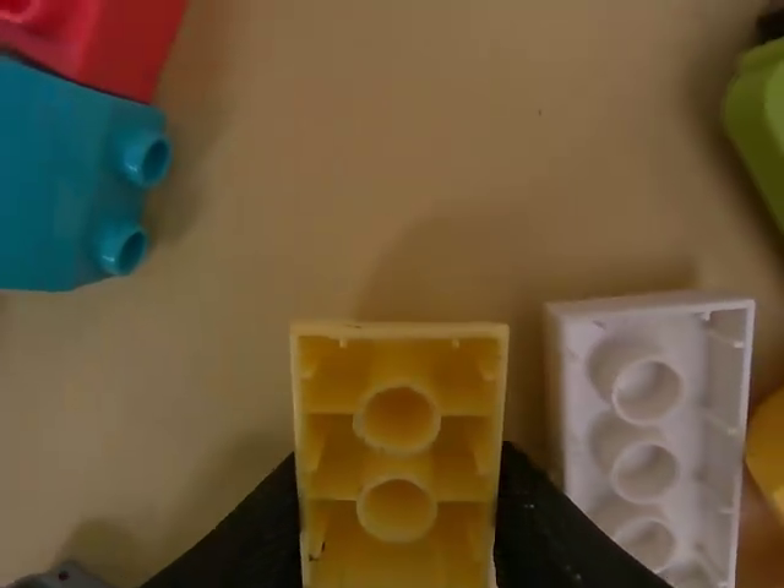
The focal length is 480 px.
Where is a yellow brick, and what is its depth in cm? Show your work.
Position in the image: (397, 458)
Edge pixels: (294, 454), (499, 454)
Span in the image = 499 - 294 = 205 px
Physical span ≈ 3.3 cm
Distance = focal length × physical span / span in the image = 480 × 3.3 / 205 = 7.7 cm
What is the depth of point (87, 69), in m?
0.068
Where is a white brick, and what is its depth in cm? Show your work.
Position in the image: (651, 441)
Edge pixels: (557, 430), (743, 443)
Span in the image = √((743 - 557)² + (443 - 430)²) = 186 px
Physical span ≈ 3.2 cm
Distance = focal length × physical span / span in the image = 480 × 3.2 / 186 = 8.3 cm
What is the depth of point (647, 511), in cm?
9.0
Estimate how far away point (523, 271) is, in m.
0.091
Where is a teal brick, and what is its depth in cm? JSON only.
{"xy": [72, 178], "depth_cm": 7.1}
